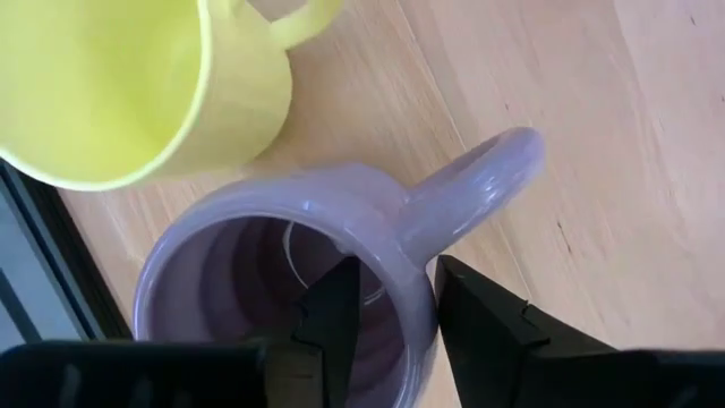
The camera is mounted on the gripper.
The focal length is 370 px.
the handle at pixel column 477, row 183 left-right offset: right 1.9 cm
